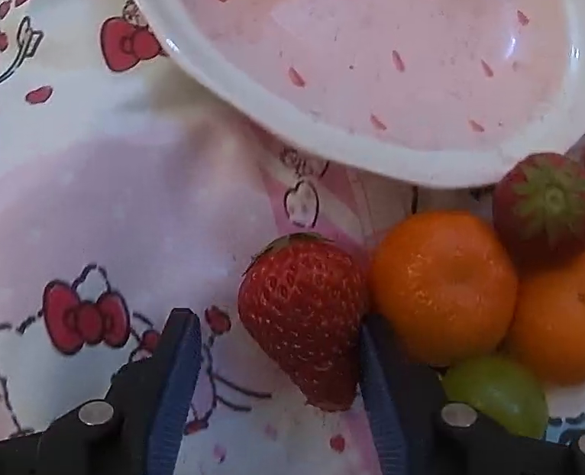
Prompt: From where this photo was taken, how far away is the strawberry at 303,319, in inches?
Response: ~4.2 in.

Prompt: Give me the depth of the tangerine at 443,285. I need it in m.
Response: ~0.113 m.

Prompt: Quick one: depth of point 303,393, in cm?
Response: ~12.8 cm.

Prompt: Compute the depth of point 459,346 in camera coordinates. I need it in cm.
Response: ~11.3 cm.

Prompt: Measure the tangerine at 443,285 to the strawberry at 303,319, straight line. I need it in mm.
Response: ~36 mm.

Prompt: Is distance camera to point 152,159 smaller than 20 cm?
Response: Yep.

